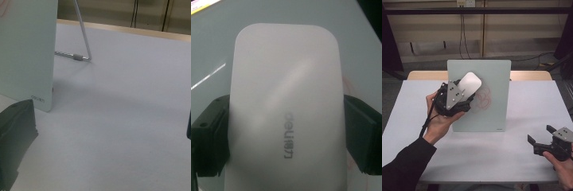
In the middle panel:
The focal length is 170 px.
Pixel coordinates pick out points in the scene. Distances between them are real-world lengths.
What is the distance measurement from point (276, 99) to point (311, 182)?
0.144ft

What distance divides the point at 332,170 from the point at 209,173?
5.8 centimetres

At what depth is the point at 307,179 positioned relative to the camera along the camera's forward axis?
85 mm

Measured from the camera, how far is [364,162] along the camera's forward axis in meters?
0.078

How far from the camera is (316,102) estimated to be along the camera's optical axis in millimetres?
91

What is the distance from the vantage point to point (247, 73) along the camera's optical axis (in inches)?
3.46

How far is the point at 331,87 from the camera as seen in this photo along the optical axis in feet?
0.310

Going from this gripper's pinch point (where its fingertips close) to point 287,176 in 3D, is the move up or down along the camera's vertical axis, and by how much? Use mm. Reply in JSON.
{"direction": "down", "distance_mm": 31}

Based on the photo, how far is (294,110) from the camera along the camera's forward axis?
8.8 centimetres

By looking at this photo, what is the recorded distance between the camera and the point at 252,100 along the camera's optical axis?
8.5 cm

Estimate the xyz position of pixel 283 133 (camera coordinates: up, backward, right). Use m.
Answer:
(-0.019, -0.085, -0.002)

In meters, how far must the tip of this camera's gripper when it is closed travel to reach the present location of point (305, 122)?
0.029

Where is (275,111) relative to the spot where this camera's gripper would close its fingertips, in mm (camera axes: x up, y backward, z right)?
(-1, 28, -3)

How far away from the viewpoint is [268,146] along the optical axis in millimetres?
83

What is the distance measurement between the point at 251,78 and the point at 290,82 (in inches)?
0.78

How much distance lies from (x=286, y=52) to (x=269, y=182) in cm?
6.6

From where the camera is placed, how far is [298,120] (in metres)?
0.088

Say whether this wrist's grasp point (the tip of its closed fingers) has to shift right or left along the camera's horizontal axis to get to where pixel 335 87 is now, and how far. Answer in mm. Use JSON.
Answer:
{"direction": "right", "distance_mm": 28}

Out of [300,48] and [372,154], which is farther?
[300,48]

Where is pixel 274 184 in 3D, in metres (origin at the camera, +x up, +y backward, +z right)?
(-0.043, -0.083, -0.006)

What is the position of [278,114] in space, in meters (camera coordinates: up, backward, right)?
(-0.009, -0.086, -0.004)

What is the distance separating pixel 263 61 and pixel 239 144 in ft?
0.143

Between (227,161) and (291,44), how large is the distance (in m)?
0.068
